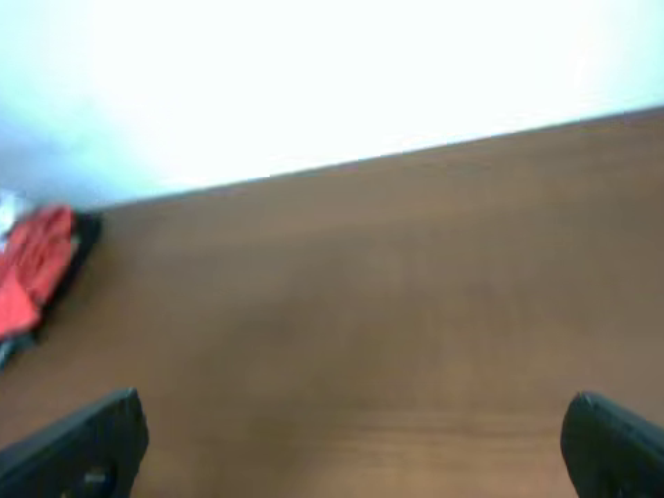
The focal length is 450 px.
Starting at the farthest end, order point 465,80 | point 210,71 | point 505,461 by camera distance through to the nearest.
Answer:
point 210,71 → point 465,80 → point 505,461

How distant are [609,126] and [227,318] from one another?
0.519 m

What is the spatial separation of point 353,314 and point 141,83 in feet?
1.467

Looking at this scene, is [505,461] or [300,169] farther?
[300,169]

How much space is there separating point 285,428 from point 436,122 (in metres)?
0.432

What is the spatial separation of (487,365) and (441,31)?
0.385m

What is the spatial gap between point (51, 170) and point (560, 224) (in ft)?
2.597

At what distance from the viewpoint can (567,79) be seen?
0.535 m

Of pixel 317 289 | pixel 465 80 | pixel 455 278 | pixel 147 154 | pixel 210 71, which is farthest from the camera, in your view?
pixel 147 154

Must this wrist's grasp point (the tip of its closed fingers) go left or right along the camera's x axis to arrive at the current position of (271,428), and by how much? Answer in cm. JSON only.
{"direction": "left", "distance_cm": 5.8}

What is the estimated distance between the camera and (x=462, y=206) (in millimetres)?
524

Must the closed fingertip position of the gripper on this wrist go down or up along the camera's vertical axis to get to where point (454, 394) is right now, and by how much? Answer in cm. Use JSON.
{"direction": "down", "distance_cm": 8.7}

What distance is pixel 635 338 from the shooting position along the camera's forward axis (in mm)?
351

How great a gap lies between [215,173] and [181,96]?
0.441 feet

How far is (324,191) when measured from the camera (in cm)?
63.6

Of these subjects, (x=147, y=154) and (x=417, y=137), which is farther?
(x=147, y=154)

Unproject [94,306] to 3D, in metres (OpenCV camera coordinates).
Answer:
(-0.321, 0.078, 0.623)

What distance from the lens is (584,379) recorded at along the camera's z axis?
34.2 cm

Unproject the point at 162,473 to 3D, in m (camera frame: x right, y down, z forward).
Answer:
(-0.152, 0.203, 0.411)

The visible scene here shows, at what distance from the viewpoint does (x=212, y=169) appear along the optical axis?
0.726m

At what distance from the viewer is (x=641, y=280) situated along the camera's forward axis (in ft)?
1.259

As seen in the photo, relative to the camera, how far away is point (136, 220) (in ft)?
2.471

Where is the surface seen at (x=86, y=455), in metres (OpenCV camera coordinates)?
(-0.041, 0.034, 0.076)

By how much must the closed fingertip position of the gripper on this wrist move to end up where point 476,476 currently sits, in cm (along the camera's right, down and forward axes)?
(10.1, 13.2, 22.7)

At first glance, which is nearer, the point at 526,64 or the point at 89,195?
the point at 526,64

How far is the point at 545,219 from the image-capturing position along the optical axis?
468 millimetres

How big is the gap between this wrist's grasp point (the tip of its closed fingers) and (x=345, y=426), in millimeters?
311
